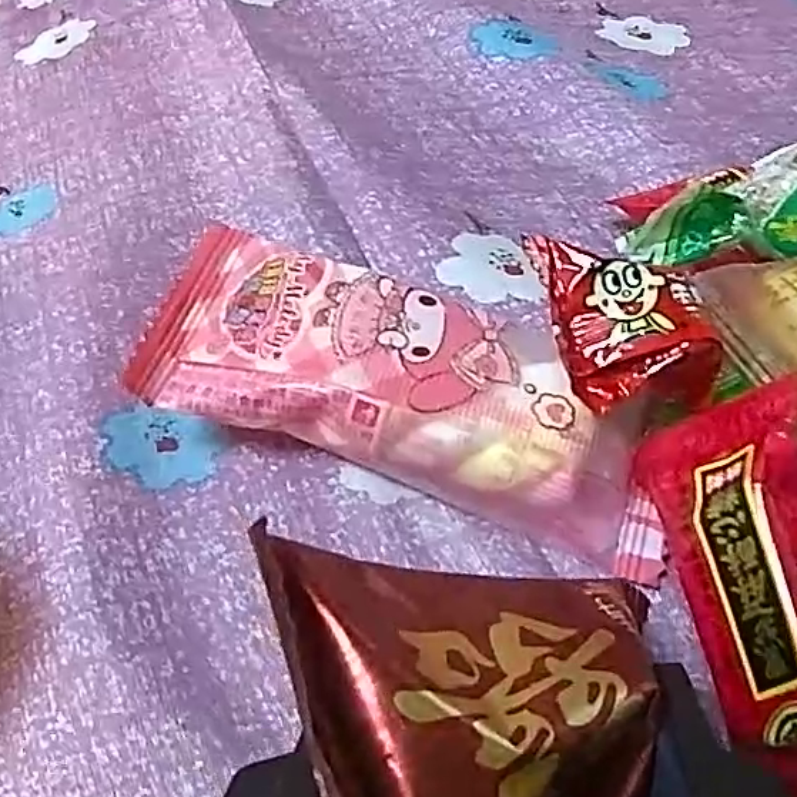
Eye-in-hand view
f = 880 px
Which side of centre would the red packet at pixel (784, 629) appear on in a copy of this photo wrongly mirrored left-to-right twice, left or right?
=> right
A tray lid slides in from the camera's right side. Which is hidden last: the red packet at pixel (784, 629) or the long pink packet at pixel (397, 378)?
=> the long pink packet
